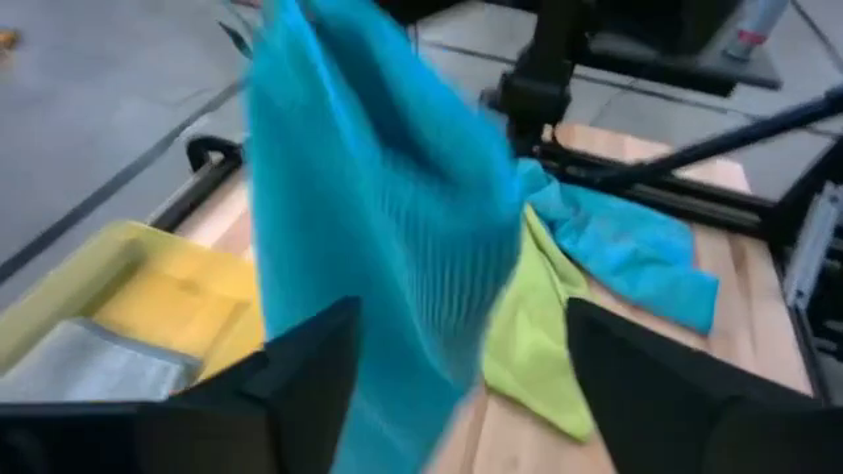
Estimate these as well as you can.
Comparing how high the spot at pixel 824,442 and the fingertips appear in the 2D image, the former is lower.
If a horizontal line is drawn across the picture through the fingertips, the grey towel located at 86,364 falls below it.
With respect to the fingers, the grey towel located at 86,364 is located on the left.
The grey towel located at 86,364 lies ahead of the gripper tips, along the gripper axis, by 0.216 metres.
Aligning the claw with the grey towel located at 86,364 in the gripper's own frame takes 0.311 metres to the left and 0.175 metres down.
